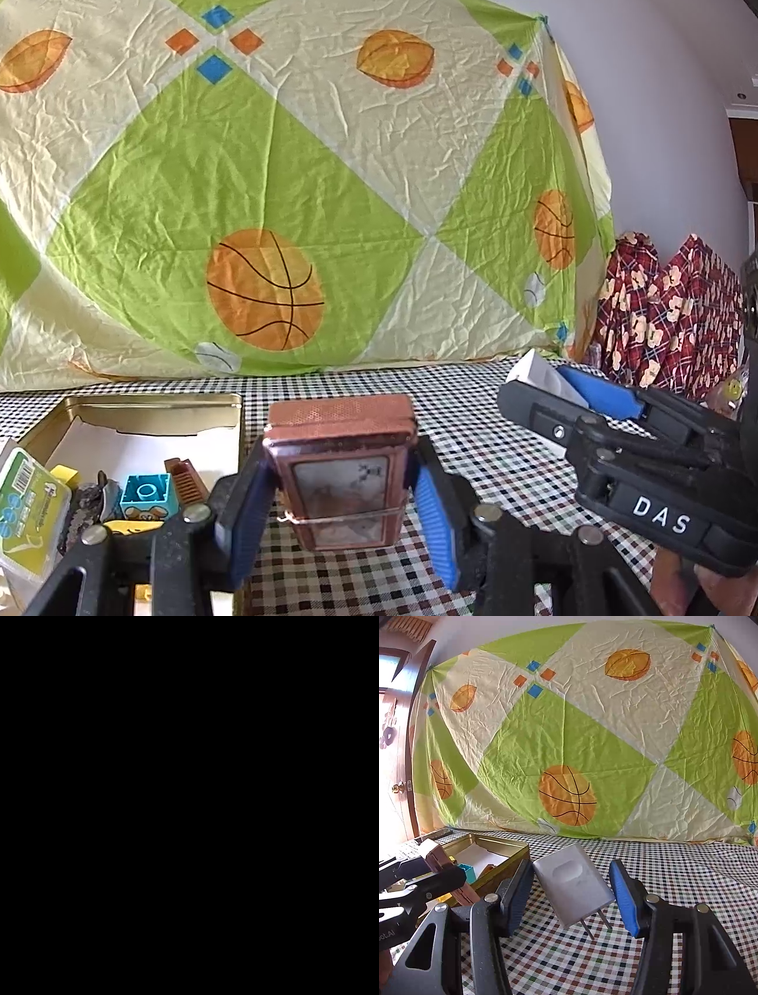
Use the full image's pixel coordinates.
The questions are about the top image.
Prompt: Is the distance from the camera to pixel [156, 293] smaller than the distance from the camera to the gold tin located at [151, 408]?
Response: no

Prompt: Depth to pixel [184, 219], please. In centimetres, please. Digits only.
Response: 37.9

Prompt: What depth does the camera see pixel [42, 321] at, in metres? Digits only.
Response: 0.319

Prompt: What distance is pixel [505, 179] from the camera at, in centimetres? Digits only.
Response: 57.6

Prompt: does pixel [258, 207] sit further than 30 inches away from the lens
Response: no

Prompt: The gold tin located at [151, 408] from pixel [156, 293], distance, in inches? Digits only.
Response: 6.4

